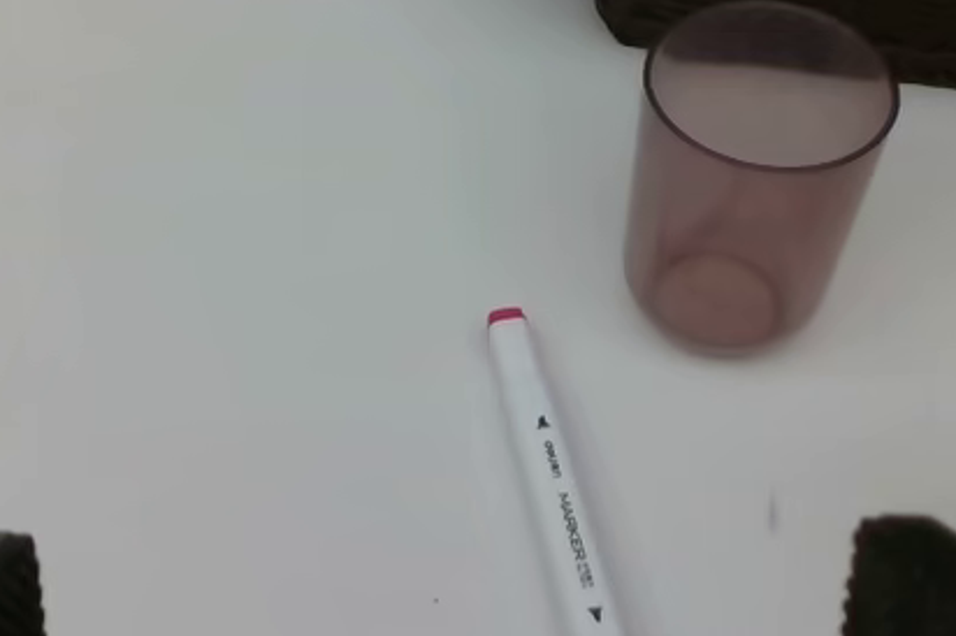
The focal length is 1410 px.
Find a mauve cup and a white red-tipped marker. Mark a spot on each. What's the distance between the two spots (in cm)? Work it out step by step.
Mauve cup: pixel (762, 179), depth ≈ 34.3 cm
White red-tipped marker: pixel (571, 523), depth ≈ 36.1 cm
Gap in the image plane ≈ 9.8 cm
Depth gap = 36.1 − 34.3 = 1.8 cm
Total distance = √(gap in the image plane² + depth gap²) = √(9.8² + 1.8²) = 10.0 cm
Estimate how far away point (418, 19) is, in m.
0.504
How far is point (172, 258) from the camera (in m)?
0.435
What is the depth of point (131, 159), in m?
0.463
